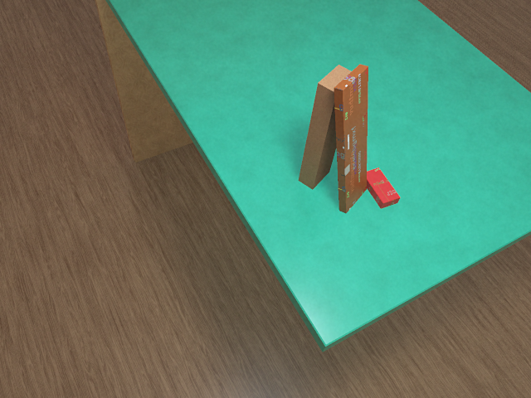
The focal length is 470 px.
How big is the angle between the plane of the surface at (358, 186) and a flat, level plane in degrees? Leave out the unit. 75
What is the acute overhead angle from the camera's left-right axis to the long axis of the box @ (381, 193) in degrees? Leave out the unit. 66
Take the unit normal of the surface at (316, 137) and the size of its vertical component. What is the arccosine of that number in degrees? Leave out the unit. 90
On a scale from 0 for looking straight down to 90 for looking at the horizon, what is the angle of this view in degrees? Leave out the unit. 36
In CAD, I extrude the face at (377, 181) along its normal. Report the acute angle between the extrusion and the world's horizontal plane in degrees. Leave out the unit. 90
